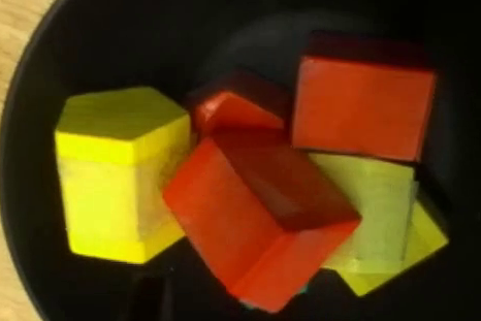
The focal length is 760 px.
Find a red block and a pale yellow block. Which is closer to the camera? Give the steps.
Red block: at (267, 217), depth ≈ 19.4 cm
Pale yellow block: at (378, 183), depth ≈ 22.4 cm
Depths: 19.4 < 22.4
Closer: red block
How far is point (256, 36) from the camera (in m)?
0.245
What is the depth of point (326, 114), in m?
0.215
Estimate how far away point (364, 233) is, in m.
0.231
